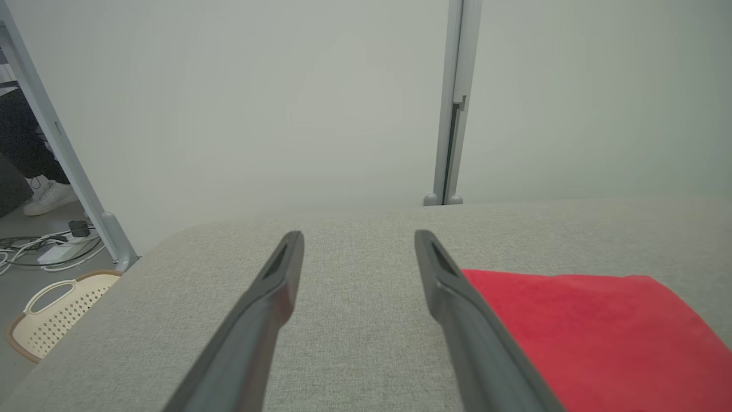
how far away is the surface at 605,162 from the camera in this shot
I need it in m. 0.755 m
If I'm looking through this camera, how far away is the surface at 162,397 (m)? 0.215 m
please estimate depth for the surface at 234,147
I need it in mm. 735 mm
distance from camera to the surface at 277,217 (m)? 0.497 m
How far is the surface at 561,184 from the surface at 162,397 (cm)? 95.3 cm
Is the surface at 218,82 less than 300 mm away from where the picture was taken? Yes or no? No
